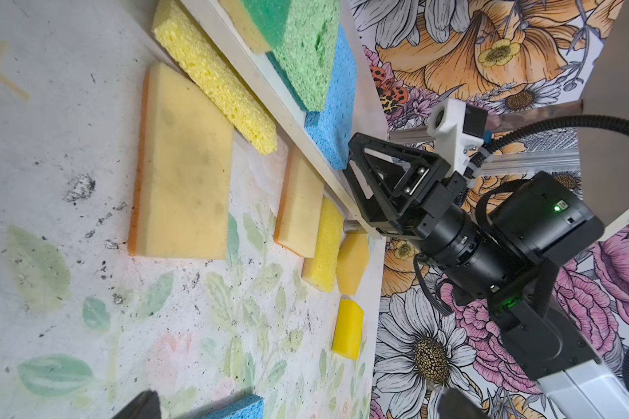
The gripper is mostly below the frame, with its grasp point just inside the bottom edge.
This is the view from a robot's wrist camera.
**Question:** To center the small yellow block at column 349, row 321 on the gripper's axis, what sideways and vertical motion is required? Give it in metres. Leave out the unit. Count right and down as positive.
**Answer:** 0.086, 0.262

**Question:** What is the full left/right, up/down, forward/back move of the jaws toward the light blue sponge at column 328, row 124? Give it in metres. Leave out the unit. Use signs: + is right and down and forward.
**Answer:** 0.028, -0.052, 0.226

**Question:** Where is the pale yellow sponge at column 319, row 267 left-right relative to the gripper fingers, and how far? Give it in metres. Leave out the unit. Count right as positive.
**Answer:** 0.028

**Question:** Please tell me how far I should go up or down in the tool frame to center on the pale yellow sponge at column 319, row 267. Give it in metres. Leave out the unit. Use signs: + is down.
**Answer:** 0.127

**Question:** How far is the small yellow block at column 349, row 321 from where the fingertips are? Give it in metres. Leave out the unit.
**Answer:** 0.436

